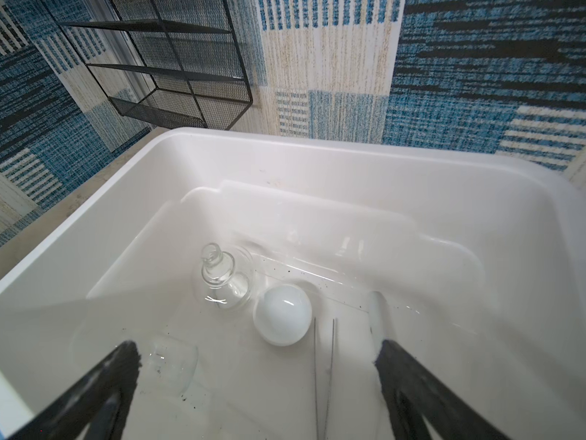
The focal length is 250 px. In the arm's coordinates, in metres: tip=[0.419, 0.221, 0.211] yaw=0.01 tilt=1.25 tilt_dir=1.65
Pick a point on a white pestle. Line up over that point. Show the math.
White pestle: pixel (376, 319)
Going straight down, the gripper lands at: (299, 427)
Gap right in the picture ~ 0.094 m
Gap up in the picture ~ 0.082 m
Picture right, in the arm's axes = (cos(yaw), sin(yaw)) = (cos(0.01), sin(0.01)) = (1.000, 0.010)
Picture up, in the arm's axes = (-sin(yaw), cos(yaw)) = (-0.010, 1.000)
Move = gap right * picture right + gap up * picture up = 0.094 * (1.000, 0.010) + 0.082 * (-0.010, 1.000) = (0.093, 0.083) m
Target = tip + move = (0.419, 0.221) + (0.093, 0.083) = (0.512, 0.304) m
Length of the move = sqrt(0.093**2 + 0.083**2) = 0.125 m
Already lined up (within 0.02 m)? 0.125 >= 0.02, so no
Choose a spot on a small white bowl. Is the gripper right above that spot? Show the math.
Small white bowl: pixel (281, 319)
Going straight down, the gripper lands at: (299, 427)
Gap right in the picture ~ -0.009 m
Gap up in the picture ~ 0.092 m
Picture right, in the arm's axes = (cos(yaw), sin(yaw)) = (cos(0.01), sin(0.01)) = (1.000, 0.010)
Picture up, in the arm's axes = (-sin(yaw), cos(yaw)) = (-0.010, 1.000)
Move = gap right * picture right + gap up * picture up = -0.009 * (1.000, 0.010) + 0.092 * (-0.010, 1.000) = (-0.010, 0.092) m
Target = tip + move = (0.419, 0.221) + (-0.010, 0.092) = (0.409, 0.313) m
Length of the move = sqrt((-0.010)**2 + 0.092**2) = 0.093 m
Lined up (within 0.02 m)? 0.093 >= 0.02, so no
